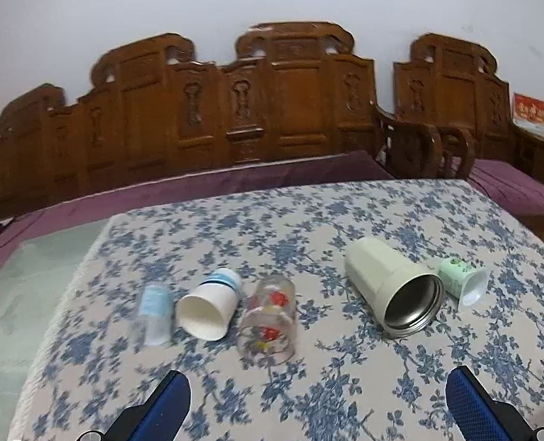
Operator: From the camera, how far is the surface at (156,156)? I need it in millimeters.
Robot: 1393 millimeters
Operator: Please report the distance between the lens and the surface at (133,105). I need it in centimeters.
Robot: 133.5 centimeters
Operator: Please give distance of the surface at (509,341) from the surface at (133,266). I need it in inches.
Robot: 24.8 inches
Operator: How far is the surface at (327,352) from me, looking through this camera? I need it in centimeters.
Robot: 34.9 centimeters
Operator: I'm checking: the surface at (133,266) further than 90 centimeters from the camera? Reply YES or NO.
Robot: NO
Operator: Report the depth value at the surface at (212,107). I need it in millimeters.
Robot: 1357 millimeters
